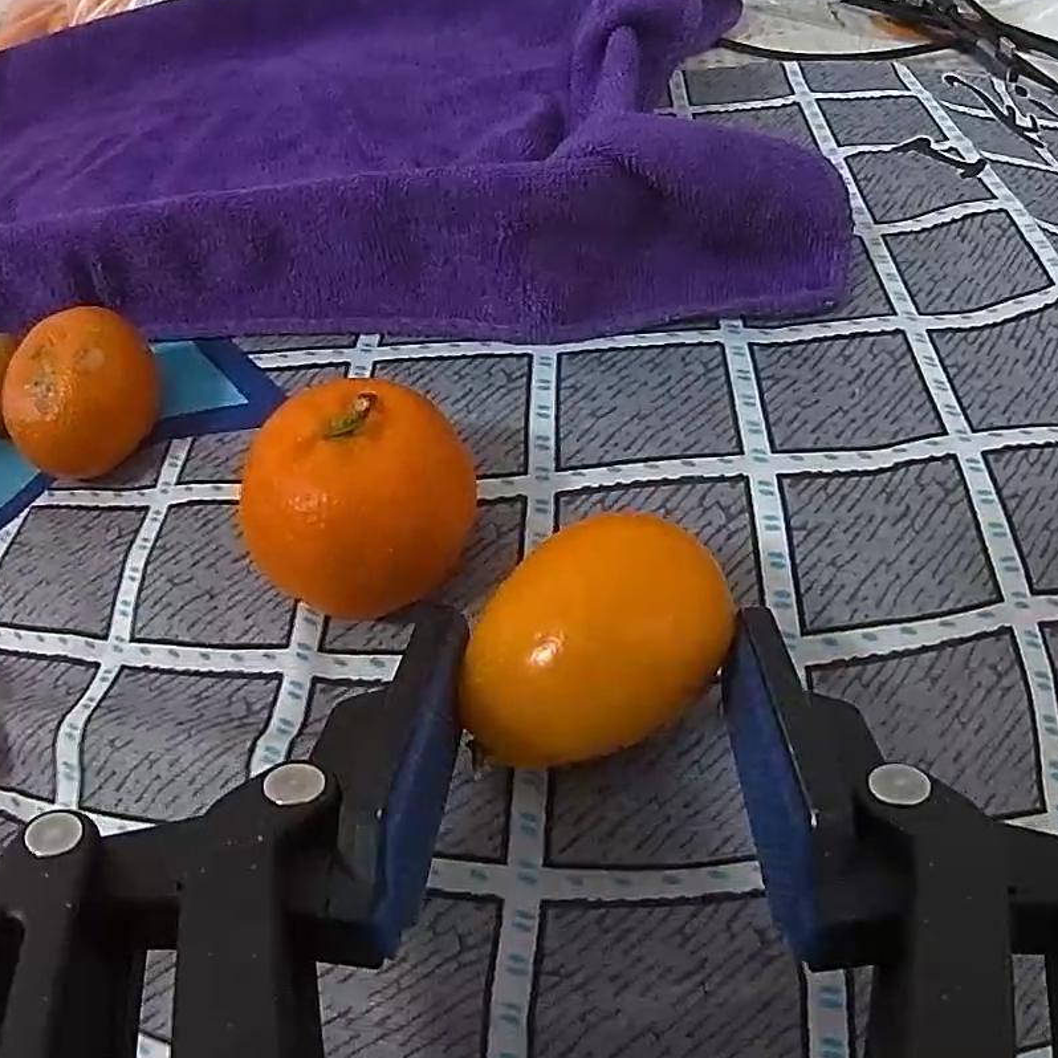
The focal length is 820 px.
The smooth oval orange fruit near [613, 618]: how wide (cm)? 4.1 centimetres
Give me the range from the camera to the tangerine near [354, 480]. Answer in cm. 12.3 centimetres
How wide is the tangerine near [354, 480], for grasping purposes (cm)? 4.0 centimetres
At what distance from the camera does the purple towel appear (cm)? 24.4 centimetres
Where along the depth axis is the smooth oval orange fruit near [613, 618], counting from the camera (cm)? 10.2 centimetres
